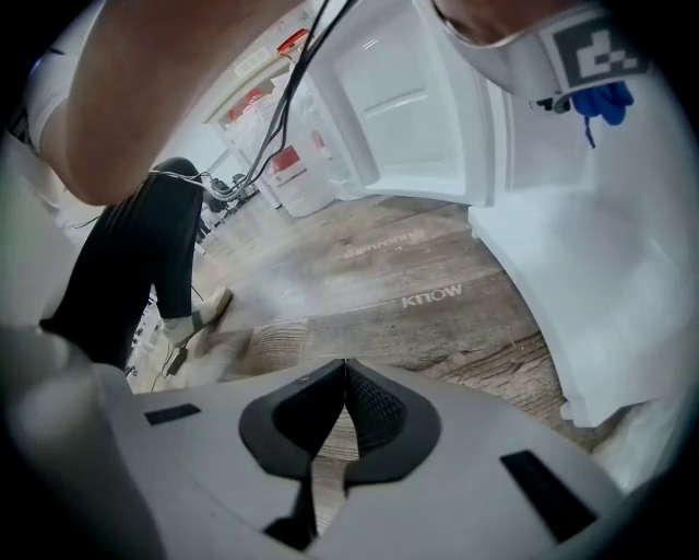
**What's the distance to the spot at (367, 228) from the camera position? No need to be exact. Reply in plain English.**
Its depth is about 39 centimeters.

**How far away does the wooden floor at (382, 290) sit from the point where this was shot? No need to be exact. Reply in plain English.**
About 26 centimeters from the camera.

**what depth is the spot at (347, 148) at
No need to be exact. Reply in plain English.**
32 centimeters.

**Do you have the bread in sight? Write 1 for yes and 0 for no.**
0

